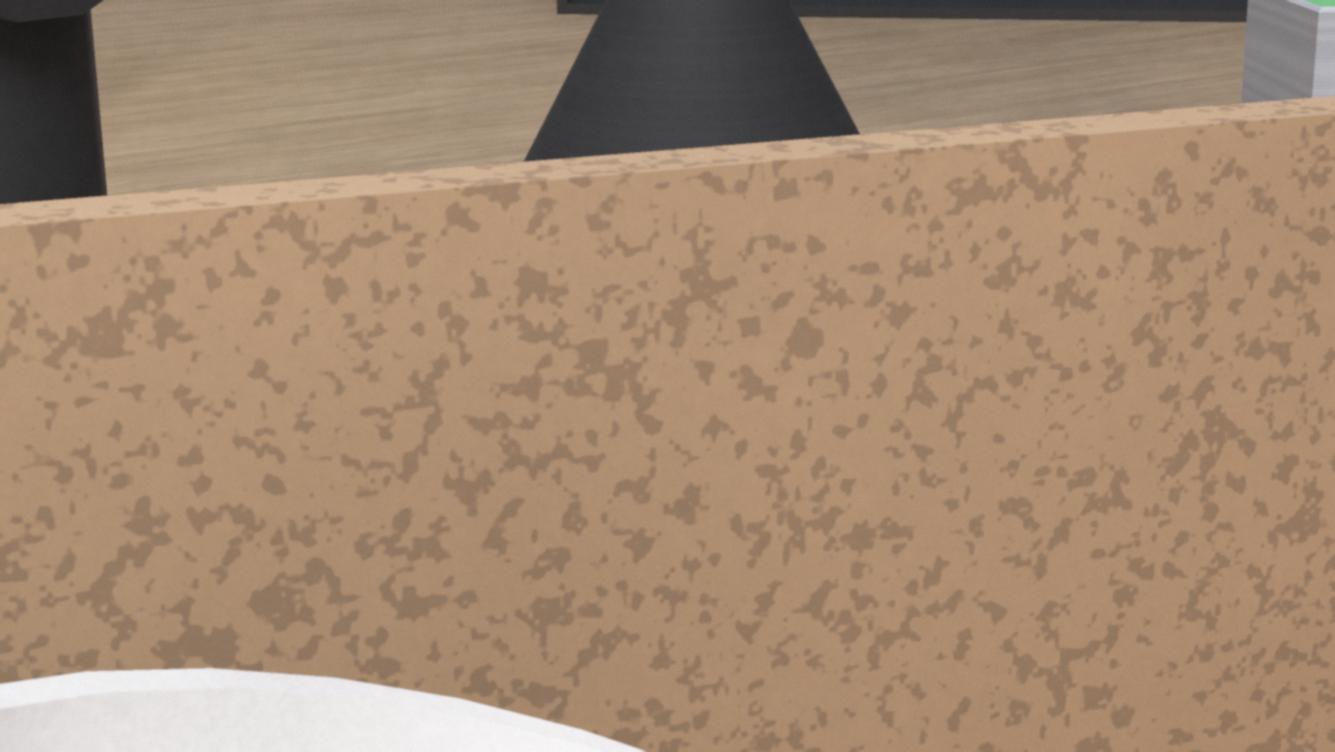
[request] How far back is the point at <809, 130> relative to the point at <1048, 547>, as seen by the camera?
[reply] approximately 10.5 cm
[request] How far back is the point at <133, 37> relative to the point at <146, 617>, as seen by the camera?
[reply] approximately 136.8 cm
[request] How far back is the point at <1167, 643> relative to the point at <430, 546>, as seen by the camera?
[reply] approximately 4.0 cm
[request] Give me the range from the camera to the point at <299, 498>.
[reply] approximately 22.4 cm
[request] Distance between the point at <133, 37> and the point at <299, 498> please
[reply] approximately 143.8 cm
